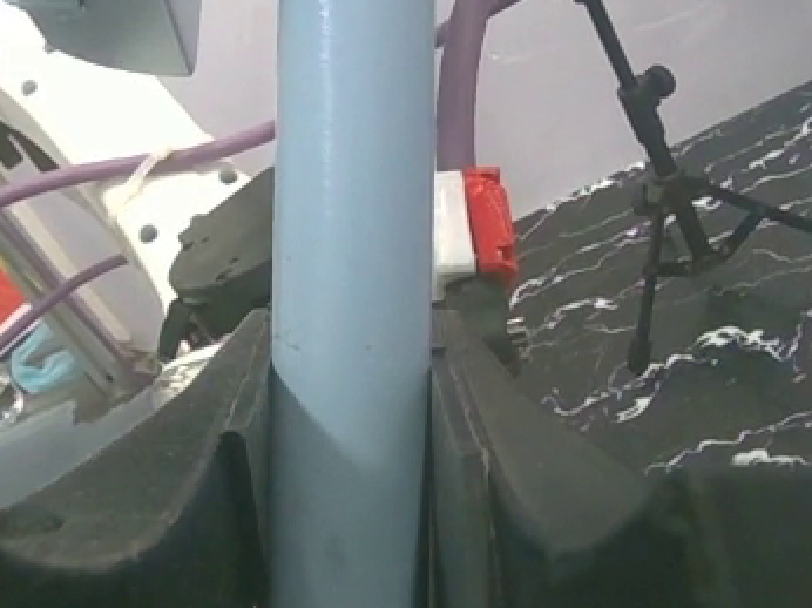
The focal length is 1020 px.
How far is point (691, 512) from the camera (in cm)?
3.9
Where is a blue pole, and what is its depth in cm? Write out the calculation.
Position in the image: (355, 17)
Edge pixels: (272, 317), (427, 319)
Size in pixels = sqrt((427 - 272)^2 + (319 - 317)^2) = 155 px
True size: about 1.8 cm
Depth = focal length * true size / size in pixels = 1020 * 1.8 / 155 = 11.8 cm
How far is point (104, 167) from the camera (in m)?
0.373
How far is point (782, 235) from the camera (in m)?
0.712
